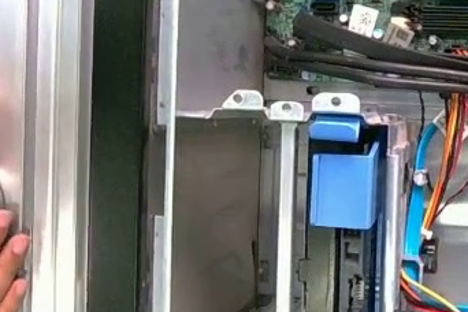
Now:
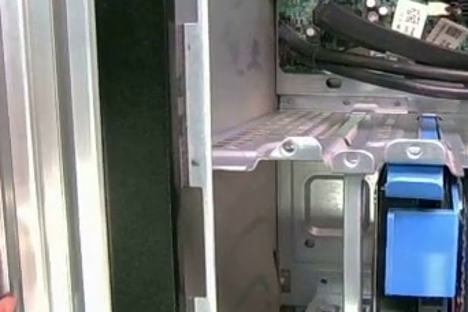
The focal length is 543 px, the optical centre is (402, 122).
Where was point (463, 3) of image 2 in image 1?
[423, 19]
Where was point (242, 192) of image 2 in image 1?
[222, 172]
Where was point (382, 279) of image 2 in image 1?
[310, 213]
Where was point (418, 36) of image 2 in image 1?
[369, 35]
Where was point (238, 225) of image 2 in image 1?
[216, 200]
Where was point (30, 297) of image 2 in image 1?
[38, 281]
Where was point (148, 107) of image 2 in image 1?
[128, 58]
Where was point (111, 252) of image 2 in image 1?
[91, 172]
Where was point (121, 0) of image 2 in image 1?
out of view
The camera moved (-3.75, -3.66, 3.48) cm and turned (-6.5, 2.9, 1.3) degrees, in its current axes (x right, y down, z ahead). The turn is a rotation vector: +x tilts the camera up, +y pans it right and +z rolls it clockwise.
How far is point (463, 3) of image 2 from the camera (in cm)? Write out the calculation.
Same point in image 1: (423, 19)
Lens distortion: small
Without the rotation = (423, 19) rotated by (6.5, -2.9, -1.3) degrees = (393, -47)
Parallax in x = 393 - 463 = -70 px
Pixels from centre = 393 - 402 = -9 px
Depth = (focal length × move right - pixels from centre × move ahead) / parallax = (543 × (-3.75) - (-9) × 3.48) / (-70) = (-2036.25 - (-31.32)) / (-70) = -2004.93 / (-70) = 28.6 cm
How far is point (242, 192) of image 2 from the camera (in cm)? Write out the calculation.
Same point in image 1: (222, 172)
Lens distortion: small
Without the rotation = (222, 172) rotated by (6.5, -2.9, -1.3) degrees = (192, 115)
Parallax in y = 115 - 192 = -77 px
Pixels from centre = 115 - 122 = -7 px
Depth = (focal length × move down - pixels from centre × move ahead) / parallax = (543 × (-3.66) - (-7) × 3.48) / (-77) = (-1987.38 - (-24.36)) / (-77) = -1963.02 / (-77) = 25.5 cm
